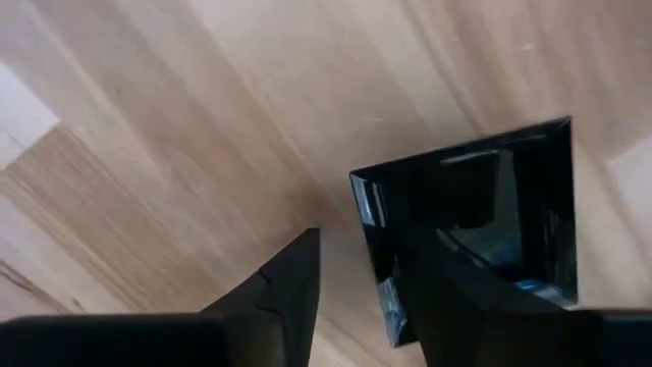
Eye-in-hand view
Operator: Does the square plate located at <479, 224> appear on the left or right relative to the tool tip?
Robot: right
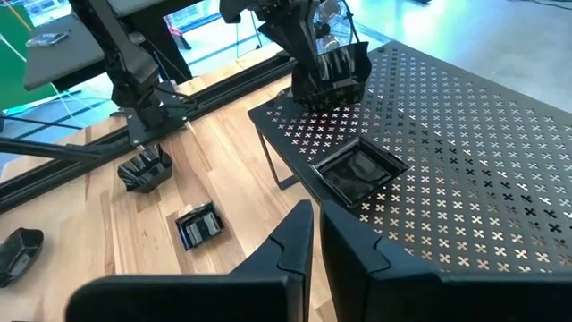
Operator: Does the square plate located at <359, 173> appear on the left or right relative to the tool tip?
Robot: right
